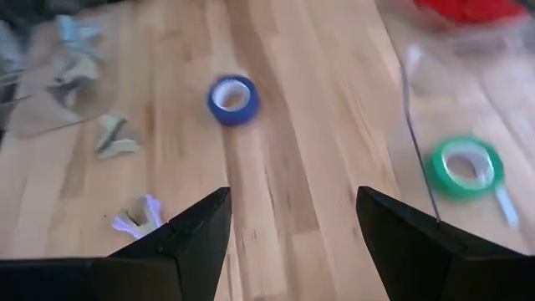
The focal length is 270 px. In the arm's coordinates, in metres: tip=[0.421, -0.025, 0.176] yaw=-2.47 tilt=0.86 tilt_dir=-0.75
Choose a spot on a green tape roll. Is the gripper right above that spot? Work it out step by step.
Green tape roll: at (466, 147)
Where the gripper would land: (314, 254)
Gap right in the image: about 0.155 m
Gap up in the image: about 0.092 m
Image right, in the arm's axes = (cos(yaw), sin(yaw)) = (cos(-2.47), sin(-2.47)) = (-0.783, -0.622)
Image up, in the arm's axes = (-sin(yaw), cos(yaw)) = (0.622, -0.783)
Move = gap right * image right + gap up * image up = 0.155 * (-0.783, -0.622) + 0.092 * (0.622, -0.783) = (-0.064, -0.168) m
Goal = tip + move = (0.421, -0.025) + (-0.064, -0.168) = (0.357, -0.193) m
Distance to move = sqrt((-0.064)^2 + (-0.168)^2) = 0.180 m
Lined up (within 0.02 m)? 0.180 >= 0.02, so no
